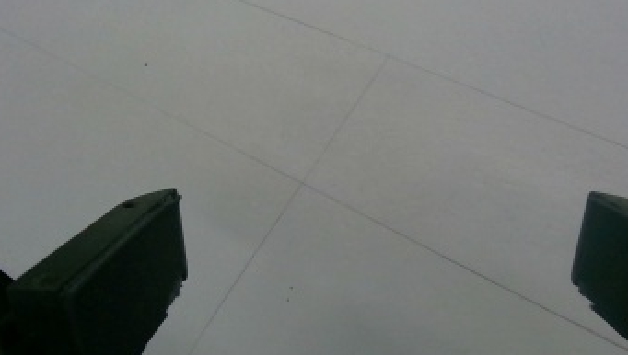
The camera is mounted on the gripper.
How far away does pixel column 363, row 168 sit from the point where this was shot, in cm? 20.2 centimeters from the camera.
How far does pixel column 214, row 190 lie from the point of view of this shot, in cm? Approximately 20.8 centimeters.
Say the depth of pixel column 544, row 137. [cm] It's 19.7 centimeters away.
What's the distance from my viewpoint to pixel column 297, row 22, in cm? About 25.1 centimeters from the camera.
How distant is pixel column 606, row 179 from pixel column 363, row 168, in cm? approx 11.7 centimeters
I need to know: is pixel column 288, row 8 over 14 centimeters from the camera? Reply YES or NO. YES
